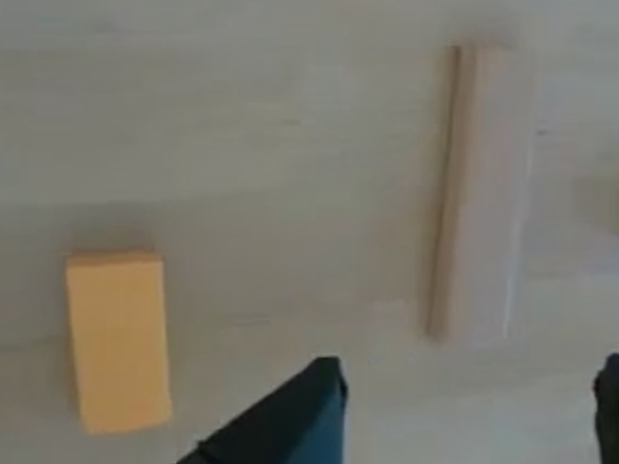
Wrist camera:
Query: Figure out whether the spot at 3,325 or the spot at 478,375 is nearer the camera. Reply in plain English.
Result: It looks like the spot at 3,325 is nearer.
Query: How far is the spot at 467,123 from me, looking through this camera? Report lengths in cm. A rough figure will do. Reply in plain English.
Result: The depth is 28 cm.
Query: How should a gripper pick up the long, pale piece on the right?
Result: Grip it across its narrow width near the middle so it stays balanced.
Query: Along the viewing direction, how far away is the table at 125,112? Report lengths in cm. A rough figure will do. Reply in plain English.
Result: I'd say 24 cm.
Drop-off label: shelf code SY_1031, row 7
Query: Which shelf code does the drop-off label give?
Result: The label gives shelf code SY_1031.
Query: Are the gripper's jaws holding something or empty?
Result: Empty, holding nothing
Query: Could you tell me how far apart the spot at 360,408 and the table at 125,112 really are? Report lengths in cm. A rough figure will do. Reply in plain English.
Result: They're about 15 cm apart.
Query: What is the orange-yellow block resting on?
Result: The orange-yellow block is resting on a pale, flat surface.
